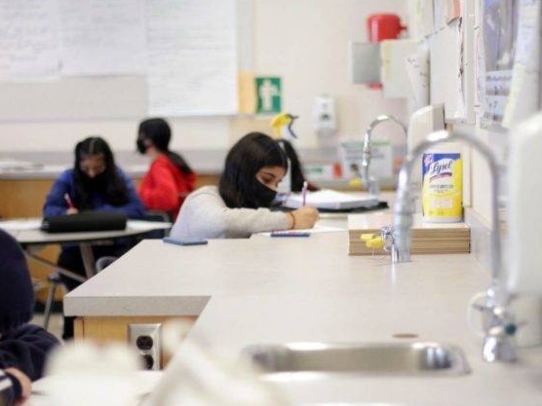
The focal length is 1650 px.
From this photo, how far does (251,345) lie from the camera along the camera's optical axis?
2.65m

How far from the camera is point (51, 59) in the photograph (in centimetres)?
1025

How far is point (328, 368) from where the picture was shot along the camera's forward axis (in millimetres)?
2638

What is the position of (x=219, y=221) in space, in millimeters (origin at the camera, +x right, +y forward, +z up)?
(-169, 5435, -61)

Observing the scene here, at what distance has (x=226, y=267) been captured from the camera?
4.08 meters

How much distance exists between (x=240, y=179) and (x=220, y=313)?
273 cm

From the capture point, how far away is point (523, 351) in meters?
2.55

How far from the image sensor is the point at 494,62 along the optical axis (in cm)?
343

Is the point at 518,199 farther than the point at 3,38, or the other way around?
the point at 3,38

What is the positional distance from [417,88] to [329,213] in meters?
0.64

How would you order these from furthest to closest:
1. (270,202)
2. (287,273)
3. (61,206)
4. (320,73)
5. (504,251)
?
(320,73)
(61,206)
(270,202)
(287,273)
(504,251)

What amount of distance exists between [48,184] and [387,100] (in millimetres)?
2102

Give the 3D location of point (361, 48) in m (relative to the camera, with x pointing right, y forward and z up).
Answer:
(0.45, 8.30, 0.78)

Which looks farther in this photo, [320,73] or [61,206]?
[320,73]

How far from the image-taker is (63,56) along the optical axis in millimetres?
10226

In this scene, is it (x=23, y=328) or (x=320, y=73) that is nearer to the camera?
(x=23, y=328)

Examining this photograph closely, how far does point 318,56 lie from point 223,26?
0.61 metres

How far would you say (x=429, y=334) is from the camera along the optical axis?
2734 mm

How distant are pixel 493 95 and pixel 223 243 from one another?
158 cm

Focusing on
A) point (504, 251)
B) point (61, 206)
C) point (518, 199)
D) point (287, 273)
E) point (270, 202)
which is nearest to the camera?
point (518, 199)

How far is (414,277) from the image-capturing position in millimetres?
3665

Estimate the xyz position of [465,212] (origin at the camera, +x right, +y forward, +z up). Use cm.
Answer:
(53, 446, -3)

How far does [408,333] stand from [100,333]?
97cm
